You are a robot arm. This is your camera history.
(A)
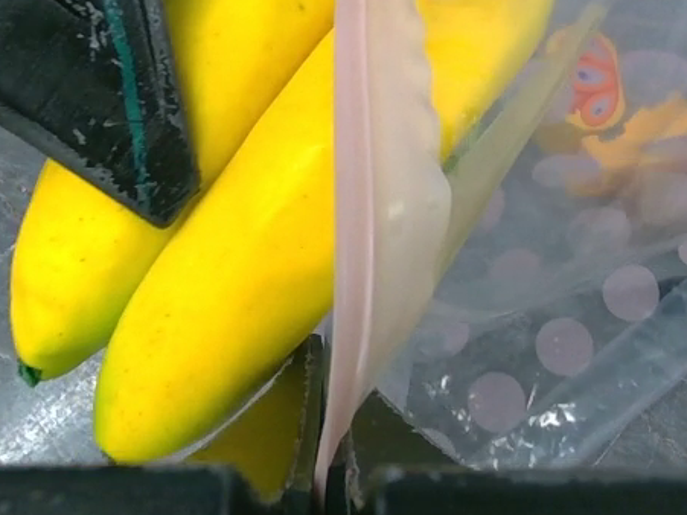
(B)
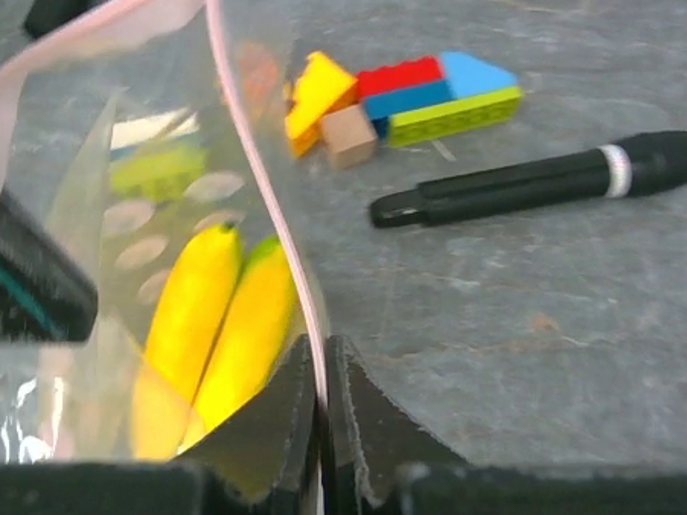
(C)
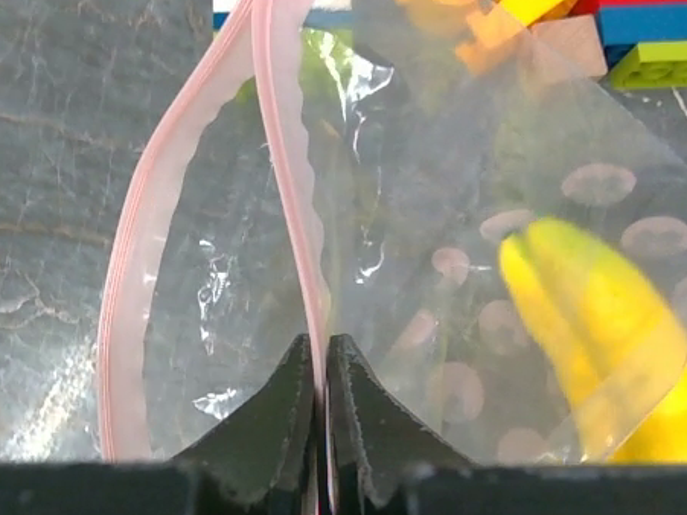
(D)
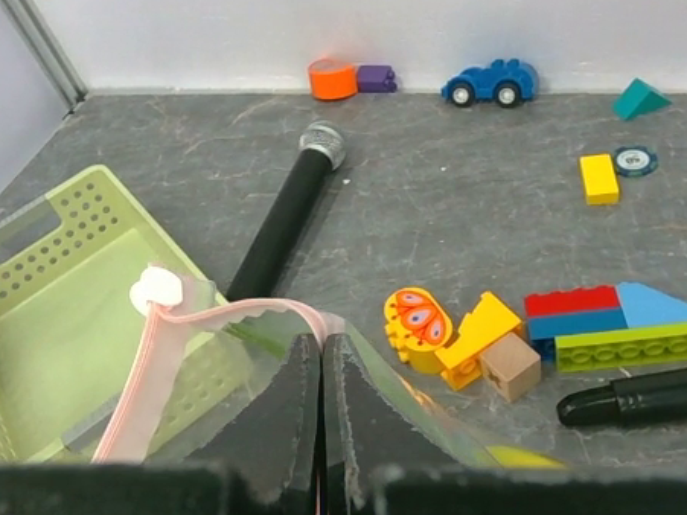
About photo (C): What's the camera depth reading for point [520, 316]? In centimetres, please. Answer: 31.1 cm
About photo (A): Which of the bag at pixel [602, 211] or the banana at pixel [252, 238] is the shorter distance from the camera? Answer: the banana
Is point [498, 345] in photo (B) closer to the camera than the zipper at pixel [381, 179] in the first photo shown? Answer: no
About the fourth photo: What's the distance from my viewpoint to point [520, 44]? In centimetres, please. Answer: 69.4 cm
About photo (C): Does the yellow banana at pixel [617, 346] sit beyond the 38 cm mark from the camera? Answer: no
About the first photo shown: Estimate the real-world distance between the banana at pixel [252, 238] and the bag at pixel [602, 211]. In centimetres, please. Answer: 23.9 cm
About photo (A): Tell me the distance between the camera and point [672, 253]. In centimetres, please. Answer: 32.3 cm
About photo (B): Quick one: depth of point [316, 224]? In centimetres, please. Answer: 46.7 cm
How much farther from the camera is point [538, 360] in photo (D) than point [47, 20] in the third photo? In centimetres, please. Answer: 11.8 cm
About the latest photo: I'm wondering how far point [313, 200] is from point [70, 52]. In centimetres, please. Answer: 53.5 cm
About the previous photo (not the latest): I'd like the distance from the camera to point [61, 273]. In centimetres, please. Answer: 30.8 cm
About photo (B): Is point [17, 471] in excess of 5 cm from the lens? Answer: no
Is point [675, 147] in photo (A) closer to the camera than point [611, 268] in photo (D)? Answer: yes
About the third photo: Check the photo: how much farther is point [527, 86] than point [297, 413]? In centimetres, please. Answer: 22.8 cm
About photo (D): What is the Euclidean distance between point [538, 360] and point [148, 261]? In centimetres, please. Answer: 39.5 cm
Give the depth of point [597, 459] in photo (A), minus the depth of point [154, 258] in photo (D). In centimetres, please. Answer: -35.8 cm
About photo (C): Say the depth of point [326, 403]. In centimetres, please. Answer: 10.6 cm
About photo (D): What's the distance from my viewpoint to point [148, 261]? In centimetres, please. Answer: 65.8 cm
